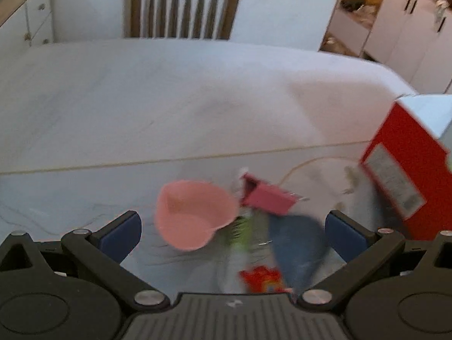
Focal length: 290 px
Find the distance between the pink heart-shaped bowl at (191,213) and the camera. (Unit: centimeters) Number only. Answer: 26.1
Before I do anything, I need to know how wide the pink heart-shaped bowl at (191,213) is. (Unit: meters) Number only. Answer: 0.066
